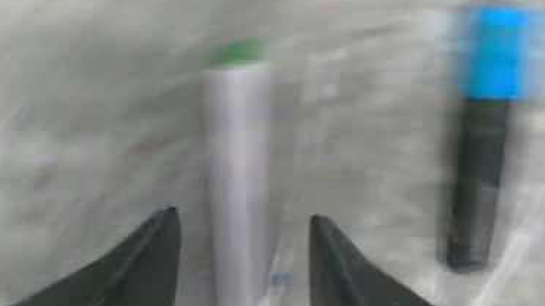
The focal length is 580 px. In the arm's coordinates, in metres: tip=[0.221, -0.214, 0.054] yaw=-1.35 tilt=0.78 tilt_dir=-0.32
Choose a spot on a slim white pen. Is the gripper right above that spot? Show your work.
Slim white pen: pixel (237, 196)
Going straight down, the gripper lands at: (192, 187)
Gap right in the picture: about 0.015 m
Gap up in the picture: about -0.004 m
Picture right, in the arm's axes = (cos(yaw), sin(yaw)) = (cos(-1.35), sin(-1.35)) = (0.219, -0.976)
Picture up, in the arm's axes = (-sin(yaw), cos(yaw)) = (0.976, 0.219)
Move = gap right * picture right + gap up * picture up = 0.015 * (0.219, -0.976) + (-0.004) * (0.976, 0.219) = (-0.001, -0.016) m
New position = tip + move = (0.221, -0.214) + (-0.001, -0.016) = (0.220, -0.230) m
Distance to move = sqrt((-0.001)^2 + (-0.016)^2) = 0.016 m
Lined up (within 0.02 m)? 0.016 < 0.02, so yes
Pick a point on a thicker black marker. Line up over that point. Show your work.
Thicker black marker: pixel (483, 162)
Going straight down, the gripper lands at: (192, 187)
Gap right in the picture: about 0.109 m
Gap up in the picture: about 0.001 m
Picture right, in the arm's axes = (cos(yaw), sin(yaw)) = (cos(-1.35), sin(-1.35)) = (0.219, -0.976)
Picture up, in the arm's axes = (-sin(yaw), cos(yaw)) = (0.976, 0.219)
Move = gap right * picture right + gap up * picture up = 0.109 * (0.219, -0.976) + 0.001 * (0.976, 0.219) = (0.025, -0.106) m
New position = tip + move = (0.221, -0.214) + (0.025, -0.106) = (0.246, -0.320) m
Distance to move = sqrt(0.025^2 + (-0.106)^2) = 0.109 m
Lined up before moving (within 0.02 m)? 0.109 >= 0.02, so no
